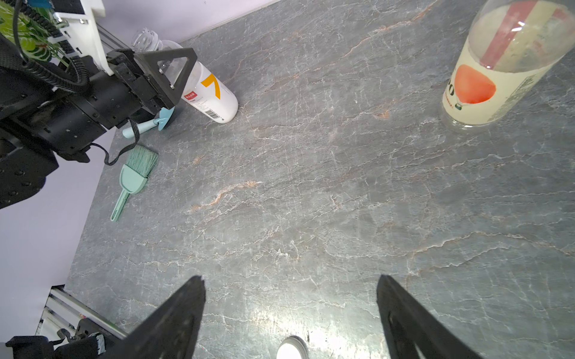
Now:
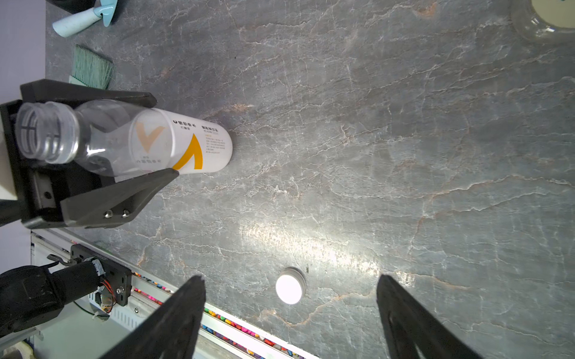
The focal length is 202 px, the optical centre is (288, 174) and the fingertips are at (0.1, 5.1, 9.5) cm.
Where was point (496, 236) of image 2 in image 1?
[479, 291]
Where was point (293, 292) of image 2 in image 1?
out of view
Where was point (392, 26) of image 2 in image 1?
[360, 125]
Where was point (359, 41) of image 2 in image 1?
[339, 135]
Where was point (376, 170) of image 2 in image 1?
[362, 231]
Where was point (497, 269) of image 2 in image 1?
[490, 328]
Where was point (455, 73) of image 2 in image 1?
[410, 154]
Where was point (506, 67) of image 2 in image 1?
[446, 149]
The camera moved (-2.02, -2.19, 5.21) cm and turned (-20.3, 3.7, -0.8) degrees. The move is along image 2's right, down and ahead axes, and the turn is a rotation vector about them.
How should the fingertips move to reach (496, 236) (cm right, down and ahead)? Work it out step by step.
Same point in image 1: (479, 291)
Lens distortion: small
With the camera's turn undone = (479, 291) rotated by (20.3, -3.7, 0.8) degrees = (434, 207)
Parallax in x = 434 − 496 = -62 px
Pixels from centre = 434 − 288 = 146 px
Depth = (focal length × move right − pixels from centre × move ahead) ÷ parallax = (202 × (-2.02) − 146 × 5.21) ÷ (-62) = (-408.04 − 760.66) ÷ (-62) = -1168.7 ÷ (-62) = 18.9 cm
Right of the camera ≈ 19.5 cm
Down from the camera ≈ 5.4 cm
Offset = (right, down, depth) − fingertips = (19.5, 5.4, 18.9) − (0.1, 5.1, 9.5) = (19.4, 0.3, 9.4) cm
Would the fingertips close on that exact spot? no
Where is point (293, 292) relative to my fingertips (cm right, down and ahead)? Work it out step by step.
Same point in image 1: out of view, so can't triangulate
Depth by eye ≈ 26.3 cm
Right of the camera ≈ 0.6 cm
Down from the camera ≈ 14.3 cm
Offset = (right, down, depth) − fingertips = (0.6, 14.3, 26.3) − (0.1, 5.1, 9.5) = (0.5, 9.2, 16.8) cm
Would the fingertips close on that exact spot? no
